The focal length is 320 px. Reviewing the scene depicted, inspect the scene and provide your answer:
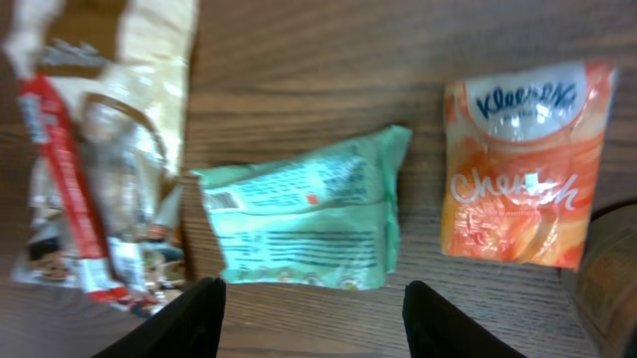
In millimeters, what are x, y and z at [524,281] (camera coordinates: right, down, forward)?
(100, 50, 153)

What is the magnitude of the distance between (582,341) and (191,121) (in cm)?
24.0

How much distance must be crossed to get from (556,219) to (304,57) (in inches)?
5.20

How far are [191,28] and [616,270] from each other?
222mm

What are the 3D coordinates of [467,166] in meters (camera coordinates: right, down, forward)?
(0.058, -0.004, 0.123)

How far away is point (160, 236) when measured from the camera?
21.8 cm

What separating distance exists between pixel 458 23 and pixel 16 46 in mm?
283

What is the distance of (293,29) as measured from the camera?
0.167 metres

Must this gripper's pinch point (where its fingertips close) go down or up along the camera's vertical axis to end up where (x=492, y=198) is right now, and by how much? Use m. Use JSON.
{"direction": "up", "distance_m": 0.027}

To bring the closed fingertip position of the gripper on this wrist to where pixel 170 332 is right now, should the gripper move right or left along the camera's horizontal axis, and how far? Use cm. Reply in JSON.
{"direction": "left", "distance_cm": 2.9}

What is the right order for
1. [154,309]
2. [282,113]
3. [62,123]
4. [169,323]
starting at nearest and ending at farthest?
[169,323] → [282,113] → [62,123] → [154,309]

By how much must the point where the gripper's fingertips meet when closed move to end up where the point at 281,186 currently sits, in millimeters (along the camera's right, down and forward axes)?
(-17, -30, 66)

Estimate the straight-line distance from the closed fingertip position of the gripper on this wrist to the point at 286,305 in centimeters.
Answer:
13.0

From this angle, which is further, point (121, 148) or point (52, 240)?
point (52, 240)

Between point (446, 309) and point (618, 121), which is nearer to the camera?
point (446, 309)

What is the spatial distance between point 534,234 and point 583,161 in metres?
0.031

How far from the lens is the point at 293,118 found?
179 millimetres

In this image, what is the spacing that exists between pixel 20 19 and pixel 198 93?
6.83 inches

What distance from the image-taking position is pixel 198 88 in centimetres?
19.8

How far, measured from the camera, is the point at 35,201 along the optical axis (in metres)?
0.259

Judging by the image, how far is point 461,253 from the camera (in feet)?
0.445

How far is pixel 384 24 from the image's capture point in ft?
0.490

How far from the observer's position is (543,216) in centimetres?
11.6

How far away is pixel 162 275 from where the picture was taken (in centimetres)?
22.1

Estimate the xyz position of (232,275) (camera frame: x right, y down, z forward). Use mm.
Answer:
(-50, 59, 195)

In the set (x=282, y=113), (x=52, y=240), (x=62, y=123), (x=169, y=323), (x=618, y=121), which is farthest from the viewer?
(x=52, y=240)

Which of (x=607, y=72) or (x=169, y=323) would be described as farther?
(x=607, y=72)
